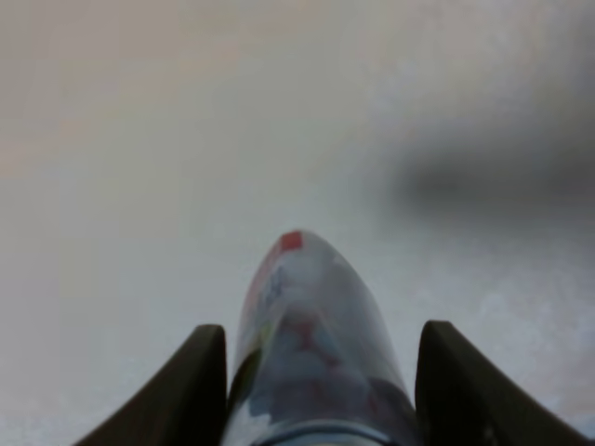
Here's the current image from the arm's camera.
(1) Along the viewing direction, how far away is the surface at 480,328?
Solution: about 10.2 in
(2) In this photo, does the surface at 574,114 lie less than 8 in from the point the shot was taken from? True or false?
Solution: false
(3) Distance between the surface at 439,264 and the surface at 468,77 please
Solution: about 3.2 in
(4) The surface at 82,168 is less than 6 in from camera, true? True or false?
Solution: false
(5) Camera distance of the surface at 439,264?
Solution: about 10.0 in
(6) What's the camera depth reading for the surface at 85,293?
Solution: about 10.1 in
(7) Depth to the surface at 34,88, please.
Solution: about 9.4 in
